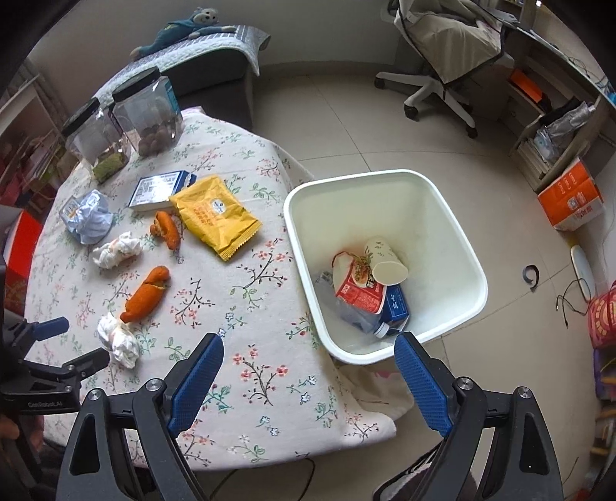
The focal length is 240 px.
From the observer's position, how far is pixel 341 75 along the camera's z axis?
0.979 m

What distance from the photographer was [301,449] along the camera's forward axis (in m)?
0.181

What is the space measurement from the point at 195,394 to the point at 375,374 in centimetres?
42.2

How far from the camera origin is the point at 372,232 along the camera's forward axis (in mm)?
418

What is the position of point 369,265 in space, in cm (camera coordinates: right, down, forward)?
(11.0, -1.0, 42.5)

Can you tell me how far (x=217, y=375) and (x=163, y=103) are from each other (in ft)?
1.391

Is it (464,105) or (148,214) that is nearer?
(148,214)

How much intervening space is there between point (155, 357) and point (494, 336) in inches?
27.89

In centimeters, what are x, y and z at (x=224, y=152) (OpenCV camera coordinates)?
(-13.4, -18.6, 32.4)

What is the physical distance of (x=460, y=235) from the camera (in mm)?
267

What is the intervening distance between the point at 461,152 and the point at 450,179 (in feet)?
0.755

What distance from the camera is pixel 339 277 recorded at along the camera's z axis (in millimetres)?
423

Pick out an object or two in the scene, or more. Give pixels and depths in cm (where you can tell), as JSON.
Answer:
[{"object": "orange box", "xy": [569, 196]}, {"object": "red packet", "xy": [357, 289], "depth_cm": 40.8}, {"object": "office chair", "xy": [442, 58]}, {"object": "white bin", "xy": [454, 215]}, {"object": "blue carton", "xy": [396, 308], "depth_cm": 43.7}, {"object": "paper cup", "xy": [385, 260], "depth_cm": 39.5}]

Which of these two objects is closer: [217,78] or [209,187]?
[209,187]

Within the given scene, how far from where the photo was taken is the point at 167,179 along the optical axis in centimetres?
28.2

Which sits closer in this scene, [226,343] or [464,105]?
[226,343]

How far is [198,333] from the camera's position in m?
0.221

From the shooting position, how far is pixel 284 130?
2.430 ft
